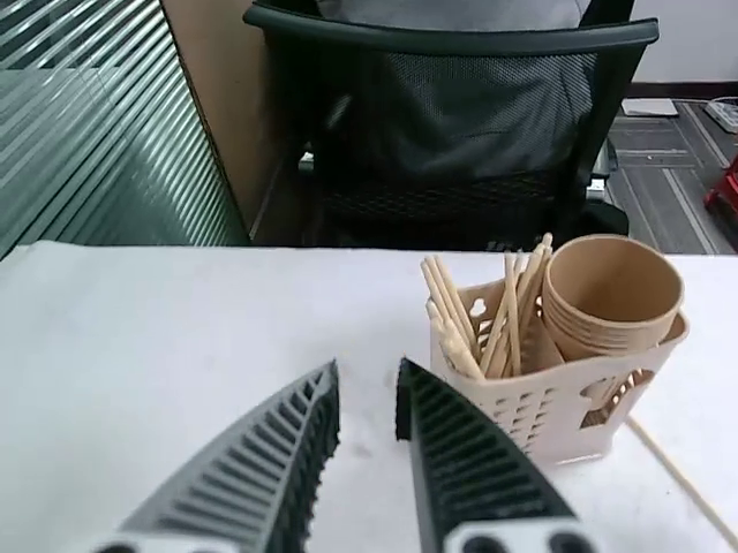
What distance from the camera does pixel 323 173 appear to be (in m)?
0.86

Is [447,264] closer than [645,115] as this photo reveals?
Yes

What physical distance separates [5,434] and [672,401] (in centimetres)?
57.2

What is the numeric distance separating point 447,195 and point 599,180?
0.747ft

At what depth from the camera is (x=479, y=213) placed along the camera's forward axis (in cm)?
84.6

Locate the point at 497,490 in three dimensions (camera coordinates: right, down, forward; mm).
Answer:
(21, 36, 88)

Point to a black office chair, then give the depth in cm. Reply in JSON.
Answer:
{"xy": [461, 115], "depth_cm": 72.4}

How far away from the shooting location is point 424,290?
0.53 m

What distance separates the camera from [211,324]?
52.8 cm

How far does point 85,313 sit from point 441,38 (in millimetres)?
499

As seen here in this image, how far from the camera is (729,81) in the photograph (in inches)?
74.63

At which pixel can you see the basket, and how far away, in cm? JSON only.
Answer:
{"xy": [554, 398], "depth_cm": 31.3}

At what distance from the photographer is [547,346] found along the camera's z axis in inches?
12.49

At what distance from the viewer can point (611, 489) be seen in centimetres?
38.4

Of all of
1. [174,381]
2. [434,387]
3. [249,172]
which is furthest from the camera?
[249,172]

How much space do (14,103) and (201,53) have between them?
0.46 metres

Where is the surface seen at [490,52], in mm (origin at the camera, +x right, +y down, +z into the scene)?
(139, -262, 605)

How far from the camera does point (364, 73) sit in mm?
693

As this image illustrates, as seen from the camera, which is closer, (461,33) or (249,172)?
(461,33)
